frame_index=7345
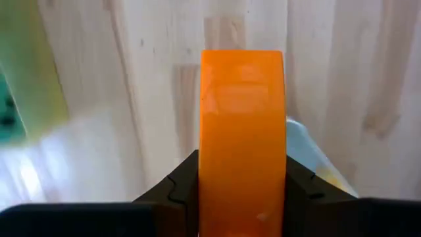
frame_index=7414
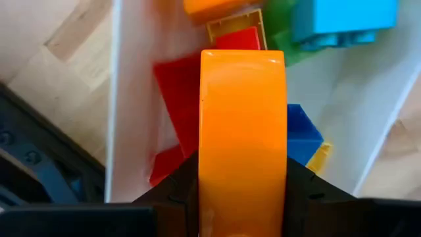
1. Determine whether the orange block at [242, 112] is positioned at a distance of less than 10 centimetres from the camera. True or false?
true
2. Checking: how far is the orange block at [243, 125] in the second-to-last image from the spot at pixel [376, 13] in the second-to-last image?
Around 23.3 centimetres.
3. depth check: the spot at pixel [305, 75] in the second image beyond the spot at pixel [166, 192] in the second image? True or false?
true
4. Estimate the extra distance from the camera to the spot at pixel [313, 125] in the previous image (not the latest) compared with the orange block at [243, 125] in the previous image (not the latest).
About 18.1 centimetres further away.
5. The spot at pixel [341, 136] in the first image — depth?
It's roughly 25.2 centimetres from the lens.
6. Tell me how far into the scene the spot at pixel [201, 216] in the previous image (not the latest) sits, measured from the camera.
About 7.5 centimetres from the camera.
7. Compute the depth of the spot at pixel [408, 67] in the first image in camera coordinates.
22.2 centimetres.
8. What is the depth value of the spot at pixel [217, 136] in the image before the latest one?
7.1 centimetres, roughly.
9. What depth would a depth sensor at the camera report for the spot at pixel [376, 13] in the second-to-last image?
Looks like 21.0 centimetres.
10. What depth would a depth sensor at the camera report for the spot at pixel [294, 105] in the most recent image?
13.1 centimetres.
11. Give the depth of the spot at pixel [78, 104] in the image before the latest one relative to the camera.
Around 26.9 centimetres.
